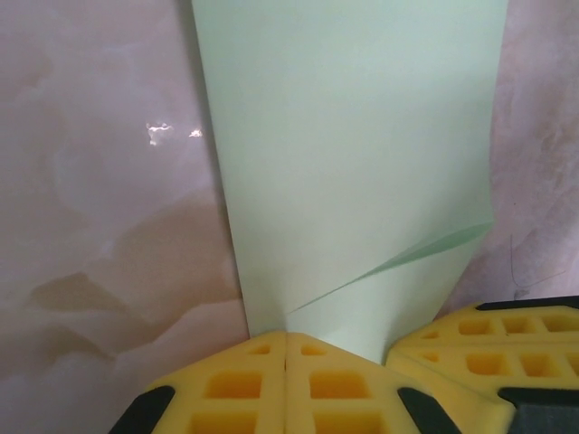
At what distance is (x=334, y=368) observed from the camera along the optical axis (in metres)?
0.072

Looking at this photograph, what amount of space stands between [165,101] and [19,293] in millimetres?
42

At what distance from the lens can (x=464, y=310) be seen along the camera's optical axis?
121 mm

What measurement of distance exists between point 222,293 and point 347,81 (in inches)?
2.28

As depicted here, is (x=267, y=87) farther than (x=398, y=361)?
No

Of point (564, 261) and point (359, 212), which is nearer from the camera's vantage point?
point (359, 212)

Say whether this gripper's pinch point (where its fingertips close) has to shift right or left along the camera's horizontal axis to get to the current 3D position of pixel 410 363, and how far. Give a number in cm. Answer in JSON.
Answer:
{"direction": "right", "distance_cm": 3.6}

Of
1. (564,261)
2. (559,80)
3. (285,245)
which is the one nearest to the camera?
(285,245)

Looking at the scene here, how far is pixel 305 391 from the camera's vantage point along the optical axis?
0.207 feet

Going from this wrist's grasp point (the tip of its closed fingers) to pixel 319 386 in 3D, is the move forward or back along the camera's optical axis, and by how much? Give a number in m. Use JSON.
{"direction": "back", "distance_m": 0.022}

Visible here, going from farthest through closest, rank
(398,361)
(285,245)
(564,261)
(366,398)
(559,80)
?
1. (564,261)
2. (559,80)
3. (398,361)
4. (285,245)
5. (366,398)

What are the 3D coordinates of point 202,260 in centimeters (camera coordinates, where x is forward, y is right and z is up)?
(7.7, -1.8, -0.9)

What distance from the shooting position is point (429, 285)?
0.395ft

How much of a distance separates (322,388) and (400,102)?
0.073 meters

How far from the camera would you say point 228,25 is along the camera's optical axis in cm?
6.7

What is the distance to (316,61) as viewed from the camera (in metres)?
0.079

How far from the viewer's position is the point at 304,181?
85mm

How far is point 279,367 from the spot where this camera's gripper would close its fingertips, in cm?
2.3

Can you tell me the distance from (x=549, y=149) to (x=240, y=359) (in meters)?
0.147

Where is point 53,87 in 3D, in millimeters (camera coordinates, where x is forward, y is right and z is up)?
(56, -37, 21)

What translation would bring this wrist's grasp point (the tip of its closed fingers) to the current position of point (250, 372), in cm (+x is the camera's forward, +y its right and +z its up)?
(-2.3, -0.8, 0.4)

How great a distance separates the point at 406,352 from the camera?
4.20 inches

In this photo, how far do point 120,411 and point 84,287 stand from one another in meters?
0.031

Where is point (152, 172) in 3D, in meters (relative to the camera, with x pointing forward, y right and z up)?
(0.067, -0.025, 0.009)

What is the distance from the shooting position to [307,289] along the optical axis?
94 mm

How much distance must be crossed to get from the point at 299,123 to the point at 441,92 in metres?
0.049

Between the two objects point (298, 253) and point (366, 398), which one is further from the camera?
point (298, 253)
